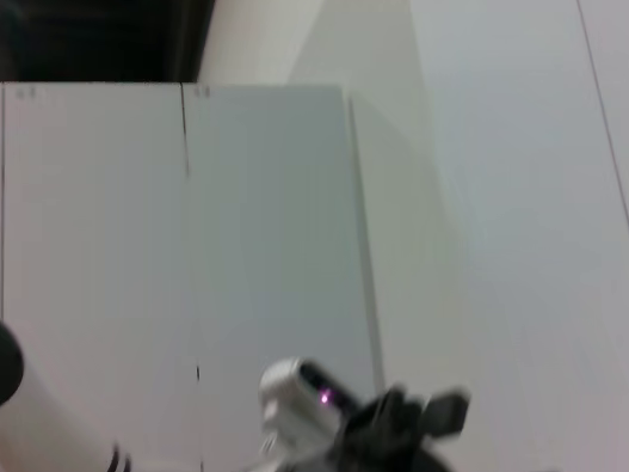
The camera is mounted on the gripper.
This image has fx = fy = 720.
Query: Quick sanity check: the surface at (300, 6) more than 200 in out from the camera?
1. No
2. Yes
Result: 1
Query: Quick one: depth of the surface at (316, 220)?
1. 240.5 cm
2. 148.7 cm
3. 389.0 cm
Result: 2
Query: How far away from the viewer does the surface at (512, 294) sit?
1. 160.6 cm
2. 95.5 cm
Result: 2
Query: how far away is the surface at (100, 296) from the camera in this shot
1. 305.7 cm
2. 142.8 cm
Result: 2
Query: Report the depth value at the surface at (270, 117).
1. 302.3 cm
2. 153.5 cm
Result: 2
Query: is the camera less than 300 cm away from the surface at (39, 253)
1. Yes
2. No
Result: 1
